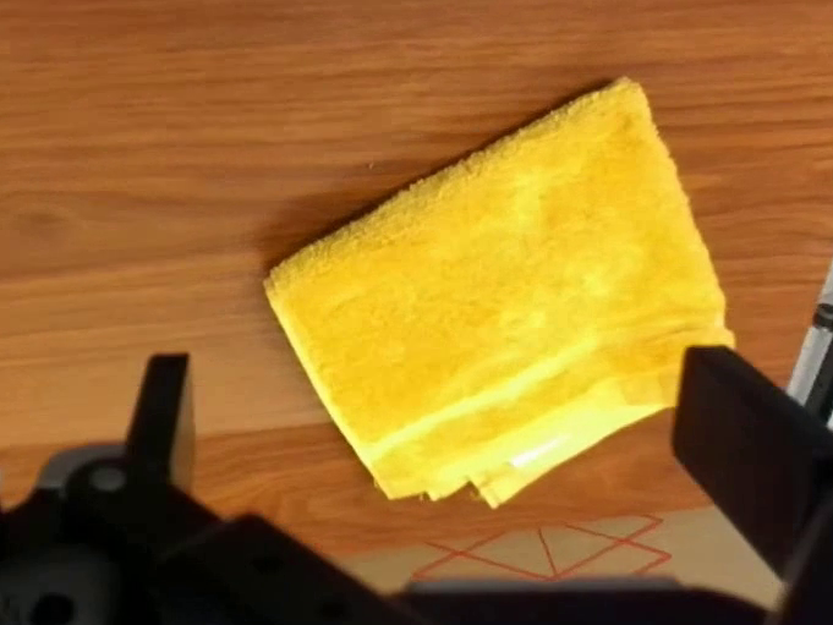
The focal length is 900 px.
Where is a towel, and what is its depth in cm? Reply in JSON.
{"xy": [493, 313], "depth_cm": 41.5}
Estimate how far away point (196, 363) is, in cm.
43.0
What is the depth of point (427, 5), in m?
0.356
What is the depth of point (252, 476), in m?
0.470
